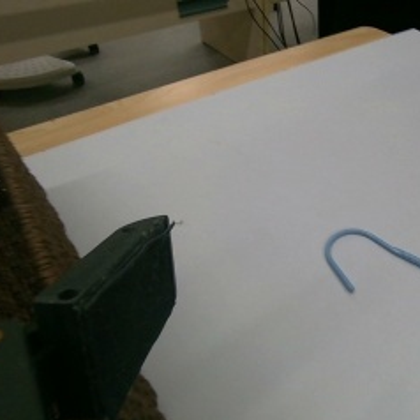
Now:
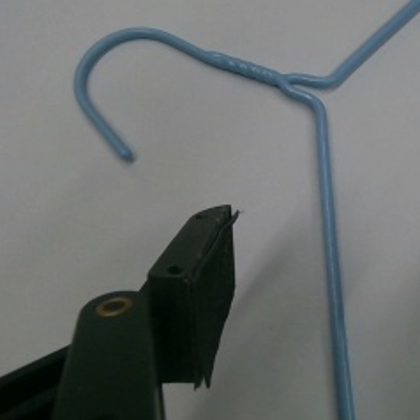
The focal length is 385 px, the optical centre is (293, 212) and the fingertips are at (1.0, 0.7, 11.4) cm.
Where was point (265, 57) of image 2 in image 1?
out of view
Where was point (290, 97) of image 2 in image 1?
out of view
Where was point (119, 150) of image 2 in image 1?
[347, 286]
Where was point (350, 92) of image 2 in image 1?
out of view
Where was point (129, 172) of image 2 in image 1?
[351, 298]
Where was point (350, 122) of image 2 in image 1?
out of view
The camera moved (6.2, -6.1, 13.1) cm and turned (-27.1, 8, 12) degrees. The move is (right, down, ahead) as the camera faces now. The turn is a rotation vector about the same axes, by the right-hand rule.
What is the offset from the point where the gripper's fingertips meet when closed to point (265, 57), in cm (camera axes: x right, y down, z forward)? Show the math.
In image 1: out of view, so can't triangulate
Depth ~ 16.2 cm
Right of the camera = (x - centre x) * depth / focal length = (265 - 293) * 16.2 / 385 = -1.2 cm
Down from the camera = (y - centre y) * depth / focal length = (57 - 212) * 16.2 / 385 = -6.5 cm
From the fingertips = (right, down, depth) - fingertips = (-1.2, -6.5, 16.2) - (1.0, 0.7, 11.4) = (-2.2, -7.2, 4.8) cm
If I closed now, would that point be between the fingertips? no
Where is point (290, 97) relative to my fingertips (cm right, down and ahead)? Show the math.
In image 1: out of view, so can't triangulate
Depth ~ 15.6 cm
Right of the camera = (x - centre x) * depth / focal length = (290 - 293) * 15.6 / 385 = -0.1 cm
Down from the camera = (y - centre y) * depth / focal length = (97 - 212) * 15.6 / 385 = -4.7 cm
From the fingertips = (right, down, depth) - fingertips = (-0.1, -4.7, 15.6) - (1.0, 0.7, 11.4) = (-1.1, -5.4, 4.2) cm
If I closed now, would that point be between the fingertips? no
